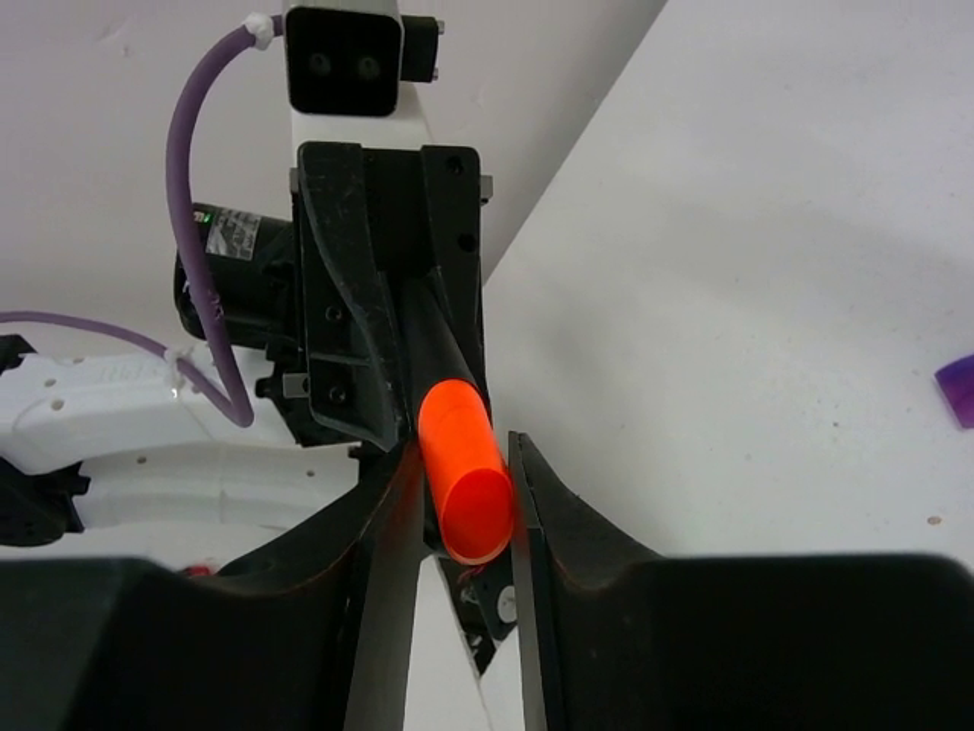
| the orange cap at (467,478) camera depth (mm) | 114 |
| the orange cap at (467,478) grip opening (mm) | 16 |
